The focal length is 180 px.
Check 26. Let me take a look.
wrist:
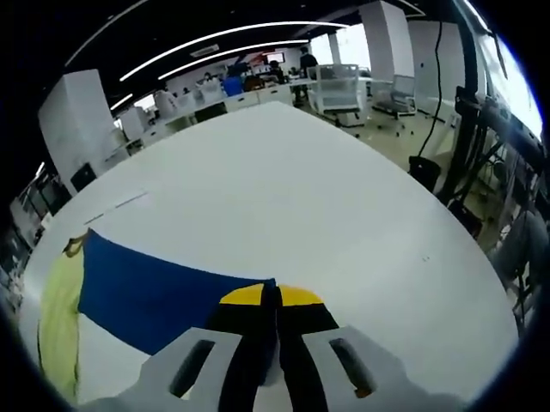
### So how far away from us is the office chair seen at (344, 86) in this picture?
~149.6 centimeters

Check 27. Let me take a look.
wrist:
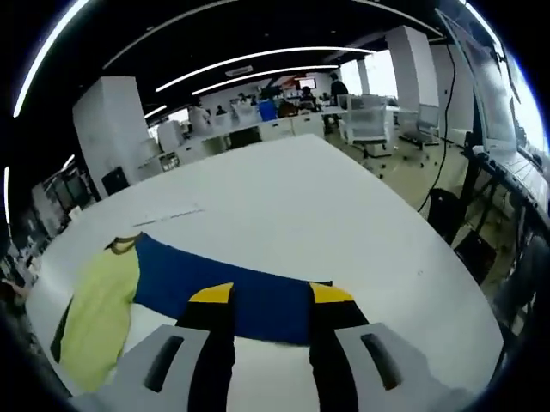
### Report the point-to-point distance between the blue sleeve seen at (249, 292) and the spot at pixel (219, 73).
~654.0 centimeters

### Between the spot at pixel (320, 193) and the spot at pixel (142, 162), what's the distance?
~279.7 centimeters

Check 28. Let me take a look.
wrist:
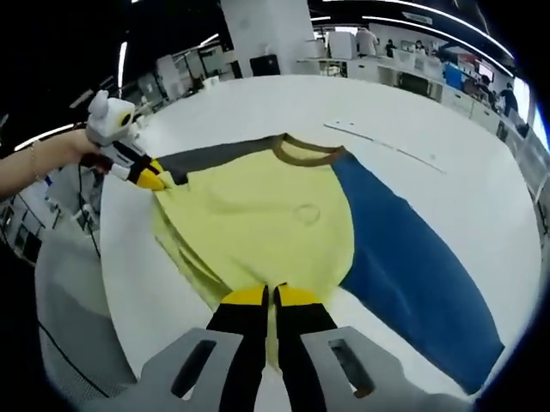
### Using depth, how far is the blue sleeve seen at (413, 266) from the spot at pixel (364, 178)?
~14.5 centimeters

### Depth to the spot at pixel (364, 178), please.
~24.3 centimeters

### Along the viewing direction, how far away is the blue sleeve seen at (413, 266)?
~14.6 centimeters

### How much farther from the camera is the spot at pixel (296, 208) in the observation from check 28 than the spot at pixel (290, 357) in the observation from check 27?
9.4 centimeters

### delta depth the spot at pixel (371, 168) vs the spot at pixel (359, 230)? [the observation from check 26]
~6.9 centimeters

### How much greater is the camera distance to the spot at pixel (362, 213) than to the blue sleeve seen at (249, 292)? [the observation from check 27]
~8.3 centimeters

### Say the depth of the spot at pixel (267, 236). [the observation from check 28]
~21.1 centimeters

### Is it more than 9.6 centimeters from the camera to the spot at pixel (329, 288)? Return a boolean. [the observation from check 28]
true

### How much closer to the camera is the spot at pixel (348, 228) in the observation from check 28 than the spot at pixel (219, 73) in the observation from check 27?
444.5 centimeters

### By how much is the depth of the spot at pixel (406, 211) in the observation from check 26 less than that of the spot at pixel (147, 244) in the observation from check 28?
9.4 centimeters

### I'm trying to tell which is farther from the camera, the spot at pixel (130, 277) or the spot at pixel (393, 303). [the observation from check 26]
the spot at pixel (130, 277)

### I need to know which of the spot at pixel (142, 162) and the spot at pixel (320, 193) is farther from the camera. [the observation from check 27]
the spot at pixel (142, 162)

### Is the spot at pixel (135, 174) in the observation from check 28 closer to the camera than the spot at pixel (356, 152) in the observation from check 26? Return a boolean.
true

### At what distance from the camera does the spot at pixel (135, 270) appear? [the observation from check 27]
~28.3 centimeters

